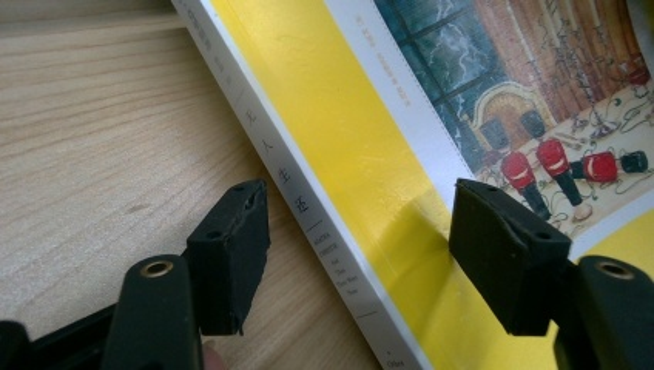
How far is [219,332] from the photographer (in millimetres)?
68

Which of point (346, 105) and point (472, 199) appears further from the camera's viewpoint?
point (346, 105)

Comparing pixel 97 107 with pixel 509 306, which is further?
pixel 97 107

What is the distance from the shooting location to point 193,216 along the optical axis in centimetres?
10.4

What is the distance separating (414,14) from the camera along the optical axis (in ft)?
0.42

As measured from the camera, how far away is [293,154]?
0.09 meters

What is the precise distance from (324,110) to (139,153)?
0.06 metres

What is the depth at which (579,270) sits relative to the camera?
61 millimetres

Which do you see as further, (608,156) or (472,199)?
(608,156)

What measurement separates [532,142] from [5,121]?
0.597 feet

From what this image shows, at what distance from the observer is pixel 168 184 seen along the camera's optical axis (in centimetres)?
10.7

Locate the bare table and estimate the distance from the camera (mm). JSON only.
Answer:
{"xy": [94, 154], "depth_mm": 103}

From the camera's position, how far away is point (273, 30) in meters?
0.10

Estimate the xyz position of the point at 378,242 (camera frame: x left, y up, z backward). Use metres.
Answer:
(-0.014, -0.015, -0.091)

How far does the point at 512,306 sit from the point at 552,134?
10.0 centimetres

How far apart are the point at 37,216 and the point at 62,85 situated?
0.162 feet

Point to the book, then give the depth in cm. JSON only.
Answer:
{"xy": [370, 185], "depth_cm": 9.7}

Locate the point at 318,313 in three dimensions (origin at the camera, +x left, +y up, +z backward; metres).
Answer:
(0.003, -0.040, -0.104)

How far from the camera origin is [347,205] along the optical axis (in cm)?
9.2
